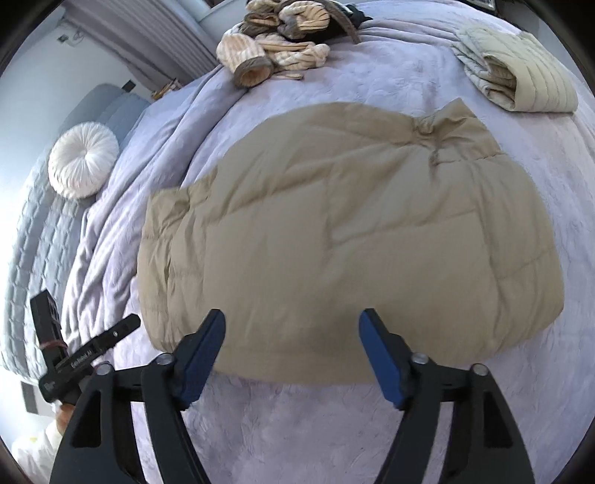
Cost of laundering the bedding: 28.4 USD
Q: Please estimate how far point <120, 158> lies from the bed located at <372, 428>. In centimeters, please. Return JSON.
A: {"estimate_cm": 118}
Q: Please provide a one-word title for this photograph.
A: Bedroom
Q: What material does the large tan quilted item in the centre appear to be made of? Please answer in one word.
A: Fabric
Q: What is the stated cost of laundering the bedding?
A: 28.4 USD
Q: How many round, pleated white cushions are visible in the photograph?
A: There is one round, pleated white cushion visible.
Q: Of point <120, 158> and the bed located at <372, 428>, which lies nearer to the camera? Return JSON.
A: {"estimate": "bed located at <372, 428>"}
